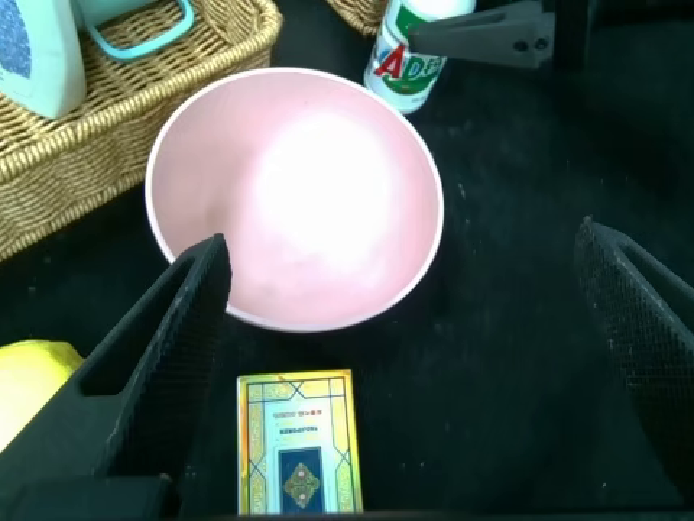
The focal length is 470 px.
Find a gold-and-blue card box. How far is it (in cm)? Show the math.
Pixel: (297, 431)
Endpoints: (239, 443), (356, 441)
Apparent size = √((356 − 239)² + (443 − 441)²) = 117 px
Actual size ≈ 5.9 cm
Distance from the camera = focal length × actual size / apparent size = 470 × 5.9 / 117 = 23.7 cm
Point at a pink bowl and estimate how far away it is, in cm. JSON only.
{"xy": [291, 164], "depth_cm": 29.6}
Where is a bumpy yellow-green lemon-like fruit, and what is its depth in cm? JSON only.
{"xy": [7, 384], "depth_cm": 18.7}
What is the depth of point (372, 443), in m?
0.26
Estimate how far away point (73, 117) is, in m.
0.28
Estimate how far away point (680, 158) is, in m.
0.41
